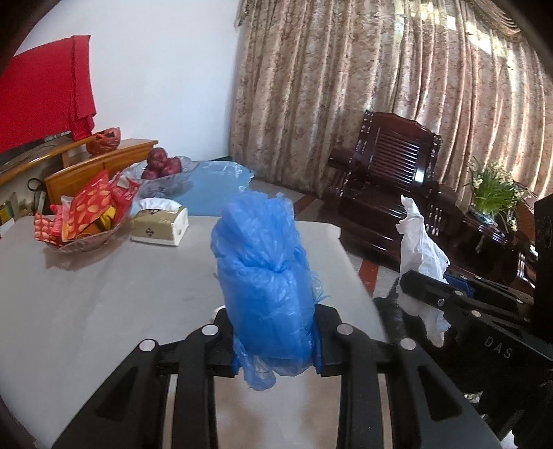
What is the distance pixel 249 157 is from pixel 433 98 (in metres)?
2.043

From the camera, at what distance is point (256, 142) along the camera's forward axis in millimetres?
2158

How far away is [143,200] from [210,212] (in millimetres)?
192

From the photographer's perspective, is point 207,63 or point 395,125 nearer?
point 395,125

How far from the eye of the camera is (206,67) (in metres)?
1.582

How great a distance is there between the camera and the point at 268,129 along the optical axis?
2.057m

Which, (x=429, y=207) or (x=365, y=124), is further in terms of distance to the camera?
(x=365, y=124)

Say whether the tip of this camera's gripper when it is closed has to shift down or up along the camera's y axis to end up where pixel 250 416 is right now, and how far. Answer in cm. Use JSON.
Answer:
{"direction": "down", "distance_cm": 17.0}

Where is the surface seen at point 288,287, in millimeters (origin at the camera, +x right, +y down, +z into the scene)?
(4, 20, 78)

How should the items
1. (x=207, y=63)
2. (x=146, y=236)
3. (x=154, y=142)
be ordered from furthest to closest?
(x=207, y=63), (x=154, y=142), (x=146, y=236)

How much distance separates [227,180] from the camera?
0.773m

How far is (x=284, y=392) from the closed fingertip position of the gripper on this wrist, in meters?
0.171

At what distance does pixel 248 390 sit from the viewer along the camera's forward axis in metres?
0.202

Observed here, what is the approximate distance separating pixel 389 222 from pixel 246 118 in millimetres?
1899

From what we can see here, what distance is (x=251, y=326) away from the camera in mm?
72

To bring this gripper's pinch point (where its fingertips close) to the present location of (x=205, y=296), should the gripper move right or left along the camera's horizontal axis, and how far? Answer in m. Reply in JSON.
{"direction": "left", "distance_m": 0.114}

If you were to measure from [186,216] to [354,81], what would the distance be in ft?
6.285

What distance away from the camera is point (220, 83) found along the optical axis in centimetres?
186.1

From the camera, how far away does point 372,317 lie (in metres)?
0.314

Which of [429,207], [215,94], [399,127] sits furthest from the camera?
[215,94]

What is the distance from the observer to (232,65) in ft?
6.087

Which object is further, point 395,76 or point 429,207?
point 395,76

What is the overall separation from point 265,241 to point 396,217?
4.014 ft

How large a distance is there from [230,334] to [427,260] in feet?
0.458

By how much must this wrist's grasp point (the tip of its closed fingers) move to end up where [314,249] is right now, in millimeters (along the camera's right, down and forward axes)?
(83, -3, 334)

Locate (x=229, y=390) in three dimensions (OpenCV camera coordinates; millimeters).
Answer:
(-56, 184, 198)

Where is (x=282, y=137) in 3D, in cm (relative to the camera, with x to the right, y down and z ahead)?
(6.5, -100.9, 203.6)
